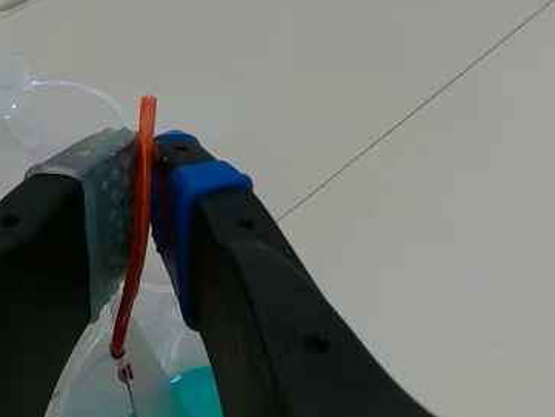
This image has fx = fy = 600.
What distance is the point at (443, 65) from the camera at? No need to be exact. Approx. 0.39 m.
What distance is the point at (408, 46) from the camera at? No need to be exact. Approx. 0.40 m.
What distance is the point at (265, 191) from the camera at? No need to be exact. Approx. 0.33 m.
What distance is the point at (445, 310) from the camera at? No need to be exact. Approx. 0.30 m.
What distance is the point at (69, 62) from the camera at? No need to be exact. Approx. 0.38 m.
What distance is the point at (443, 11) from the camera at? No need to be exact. Approx. 0.42 m.
